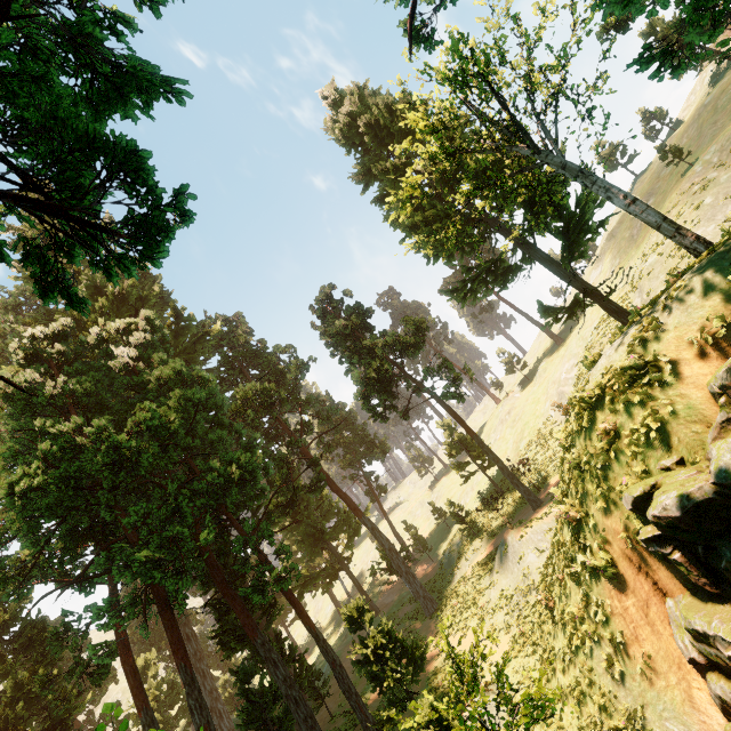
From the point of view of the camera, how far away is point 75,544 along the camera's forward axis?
67.5 feet

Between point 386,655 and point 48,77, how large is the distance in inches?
823

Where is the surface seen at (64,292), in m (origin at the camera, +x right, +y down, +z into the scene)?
(-8.44, -2.03, 10.25)

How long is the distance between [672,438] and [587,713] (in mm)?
8821

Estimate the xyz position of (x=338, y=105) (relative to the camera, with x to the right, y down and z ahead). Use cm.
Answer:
(-216, -2091, 2941)

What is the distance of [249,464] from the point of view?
66.0ft

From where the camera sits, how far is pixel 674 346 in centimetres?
861

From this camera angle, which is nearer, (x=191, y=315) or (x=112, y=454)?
(x=112, y=454)

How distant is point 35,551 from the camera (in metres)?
16.7

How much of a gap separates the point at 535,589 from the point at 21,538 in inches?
955

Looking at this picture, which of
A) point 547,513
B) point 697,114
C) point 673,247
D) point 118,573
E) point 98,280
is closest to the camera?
point 118,573

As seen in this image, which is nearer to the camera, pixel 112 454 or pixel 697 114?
pixel 112 454

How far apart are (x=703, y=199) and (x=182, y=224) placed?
33541 mm

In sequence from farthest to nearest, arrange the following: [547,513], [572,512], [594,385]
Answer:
[547,513]
[572,512]
[594,385]

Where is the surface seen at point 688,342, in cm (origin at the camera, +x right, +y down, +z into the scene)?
(743, -54, 841)

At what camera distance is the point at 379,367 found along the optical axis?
27422mm

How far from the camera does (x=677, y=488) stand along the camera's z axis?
652 cm

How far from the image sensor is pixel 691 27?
5.83 meters

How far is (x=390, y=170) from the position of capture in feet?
79.4

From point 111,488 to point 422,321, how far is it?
2204cm

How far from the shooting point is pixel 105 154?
8.71 m

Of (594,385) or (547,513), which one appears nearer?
(594,385)

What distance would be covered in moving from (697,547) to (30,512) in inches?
930
